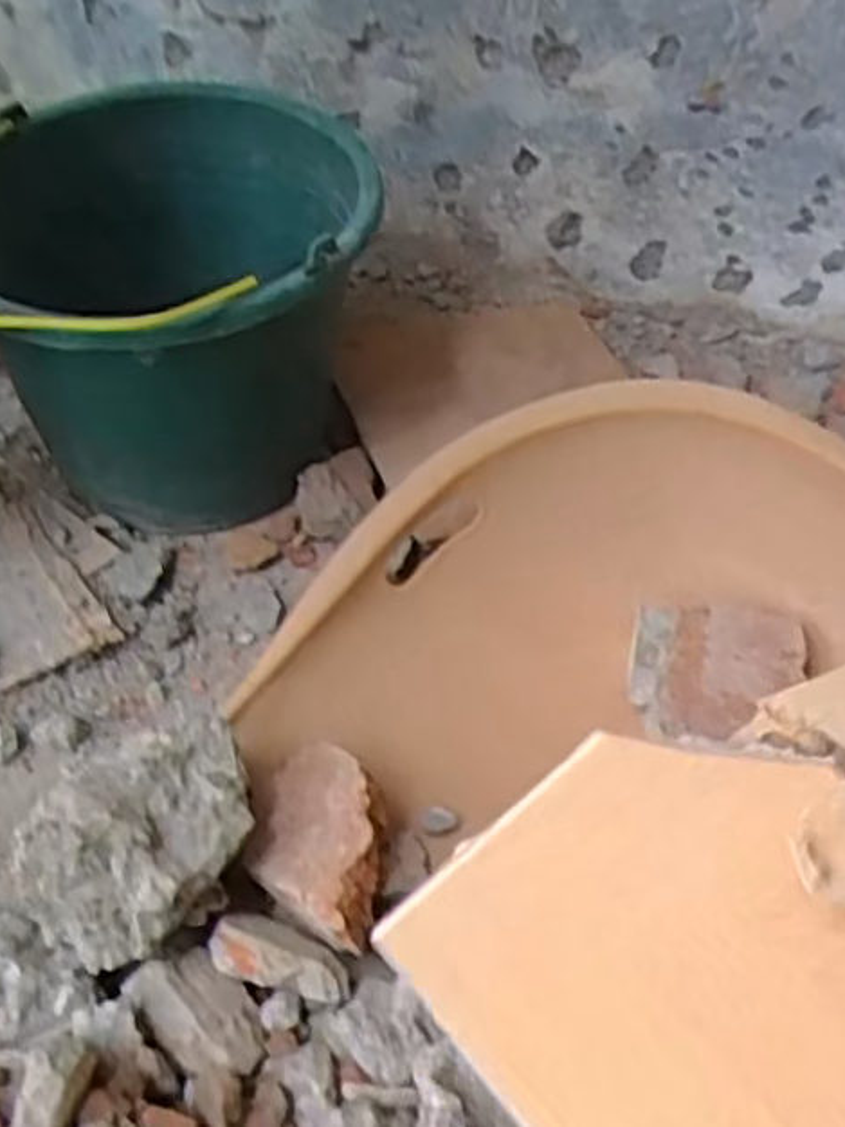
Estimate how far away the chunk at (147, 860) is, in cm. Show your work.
Edge pixels: (225, 724), (46, 937)
Actual size ≈ 14.8 cm
Apparent size = √((225 - 46)² + (937 - 724)²) = 278 px
Focal length ≈ 1090 px
Distance = focal length · actual size / apparent size = 1090 · 14.8 / 278 = 58.0 cm
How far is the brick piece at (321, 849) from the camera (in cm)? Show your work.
Edge pixels: (334, 745), (334, 950)
Actual size ≈ 11.8 cm
Apparent size = 950 - 745 = 205 px
Distance = focal length · actual size / apparent size = 1090 · 11.8 / 205 = 62.7 cm
